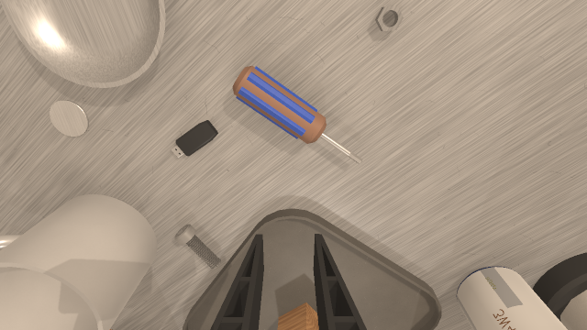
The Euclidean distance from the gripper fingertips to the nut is 144 mm.
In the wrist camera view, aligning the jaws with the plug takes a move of 64 mm to the left and 16 mm up.
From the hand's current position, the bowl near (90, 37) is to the left.
